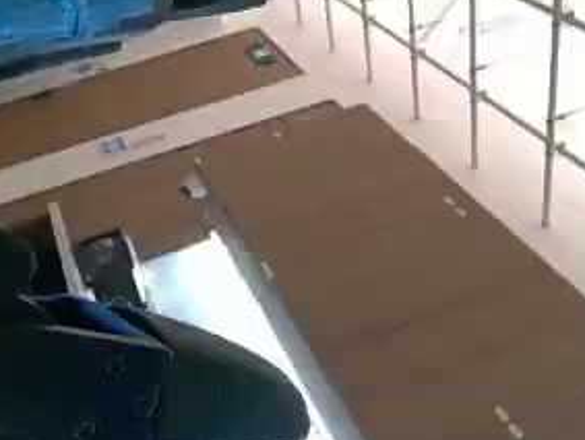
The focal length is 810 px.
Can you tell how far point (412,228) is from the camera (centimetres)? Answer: It's about 317.0 cm away.
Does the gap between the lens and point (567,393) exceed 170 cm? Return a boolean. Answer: True
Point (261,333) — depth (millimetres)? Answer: Maybe 2829 mm.
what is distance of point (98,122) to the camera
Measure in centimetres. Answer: That's 408.3 cm.
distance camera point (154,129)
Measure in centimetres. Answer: Around 396.9 cm.
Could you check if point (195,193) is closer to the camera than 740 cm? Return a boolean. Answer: True
